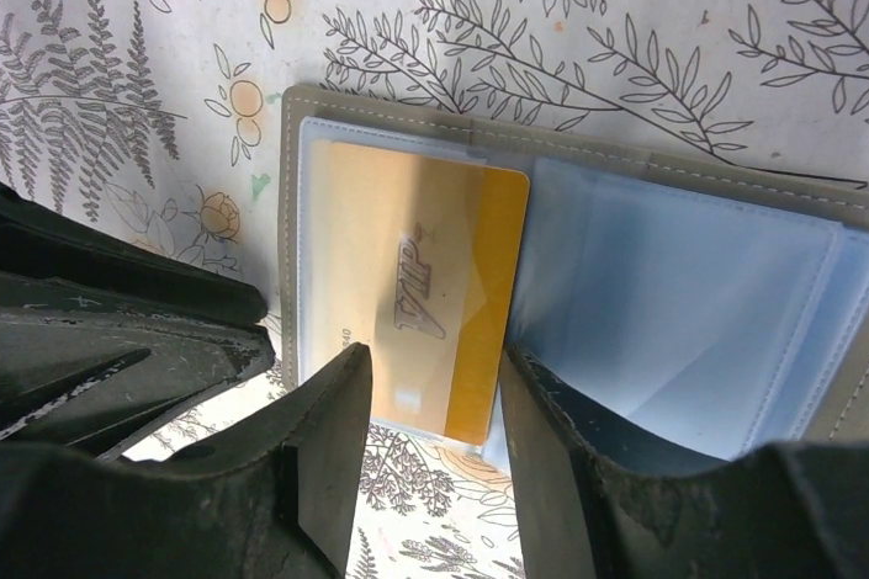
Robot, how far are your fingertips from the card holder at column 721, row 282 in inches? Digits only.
2.9
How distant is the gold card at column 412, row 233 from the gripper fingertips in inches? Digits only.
1.4
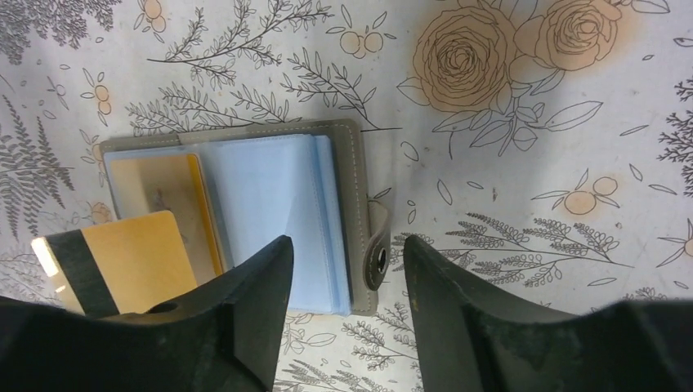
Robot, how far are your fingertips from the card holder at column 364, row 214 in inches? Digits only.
1.1
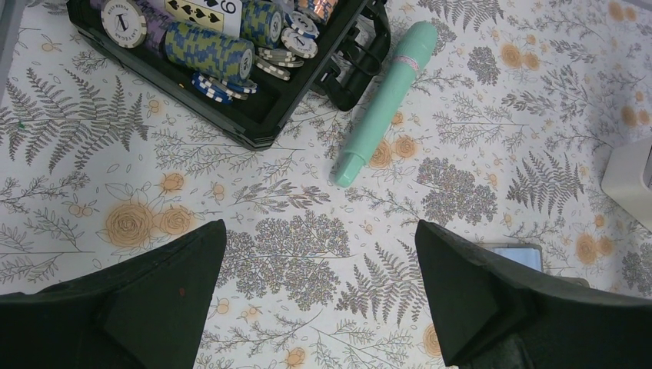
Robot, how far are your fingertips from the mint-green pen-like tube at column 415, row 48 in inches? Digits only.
13.2
